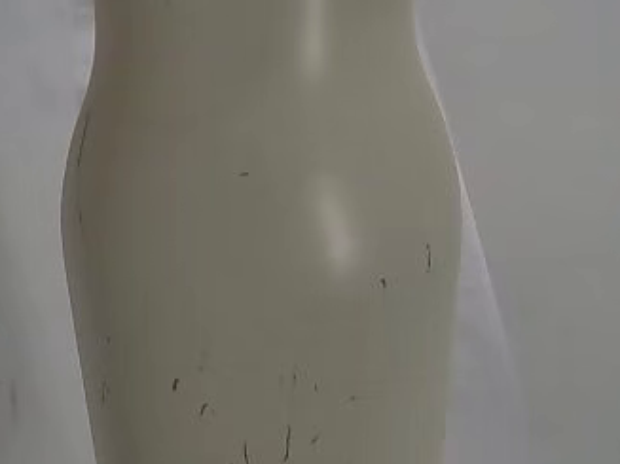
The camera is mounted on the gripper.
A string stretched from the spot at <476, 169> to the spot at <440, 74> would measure 3.6 inches.
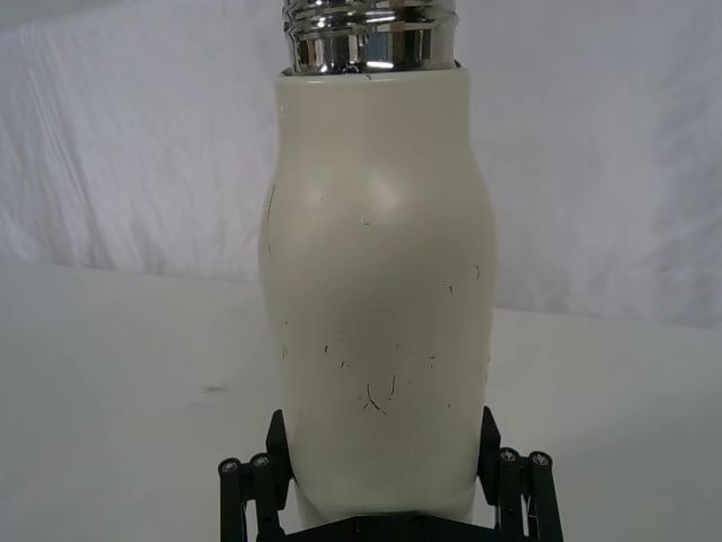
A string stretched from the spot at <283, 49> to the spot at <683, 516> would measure 18.6 inches.
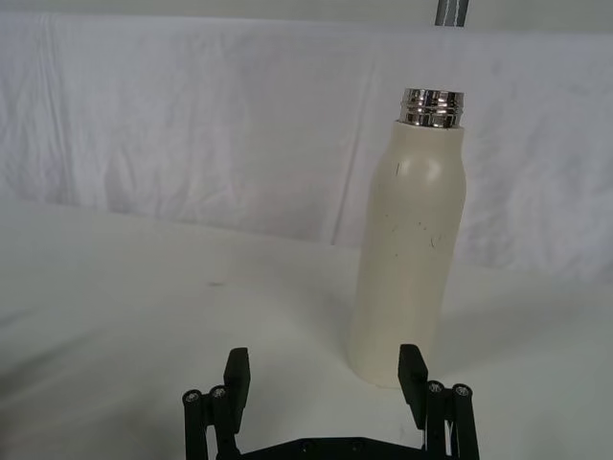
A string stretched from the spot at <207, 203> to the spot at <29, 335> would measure 13.9 inches.
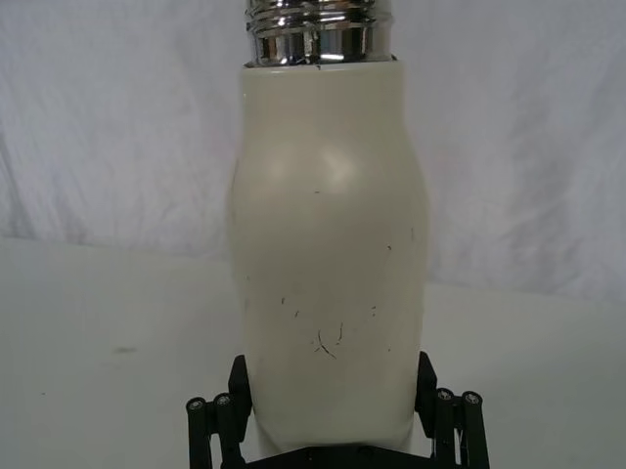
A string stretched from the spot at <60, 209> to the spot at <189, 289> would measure 13.0 inches.
